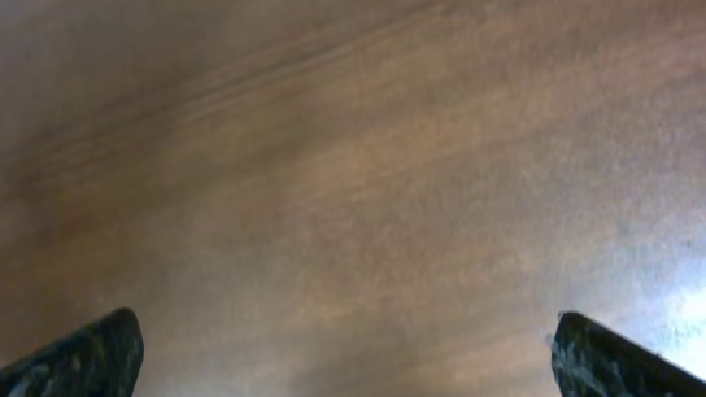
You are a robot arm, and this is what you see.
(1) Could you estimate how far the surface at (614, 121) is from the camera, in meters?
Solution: approx. 0.267 m
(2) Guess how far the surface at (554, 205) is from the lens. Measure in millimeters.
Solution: approx. 273 mm
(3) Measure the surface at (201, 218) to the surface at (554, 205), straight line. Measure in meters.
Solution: approx. 0.258 m
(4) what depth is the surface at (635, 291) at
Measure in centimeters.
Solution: approx. 26.0 cm
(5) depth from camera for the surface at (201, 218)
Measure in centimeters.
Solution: approx. 33.4 cm
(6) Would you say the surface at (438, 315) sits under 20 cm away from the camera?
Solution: no
